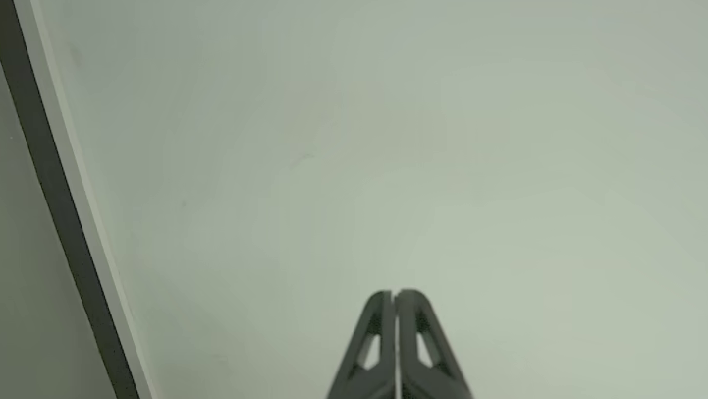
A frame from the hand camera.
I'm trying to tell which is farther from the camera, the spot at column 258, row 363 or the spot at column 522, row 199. the spot at column 258, row 363
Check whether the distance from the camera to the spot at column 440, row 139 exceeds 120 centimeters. nope
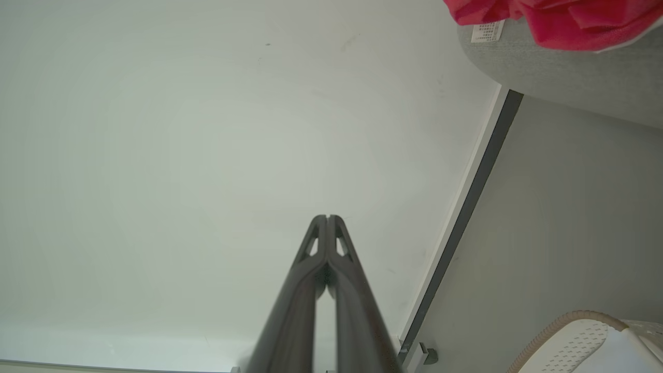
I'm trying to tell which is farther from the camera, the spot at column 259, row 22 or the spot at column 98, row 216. the spot at column 98, row 216
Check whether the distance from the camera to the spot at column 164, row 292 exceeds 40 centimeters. yep
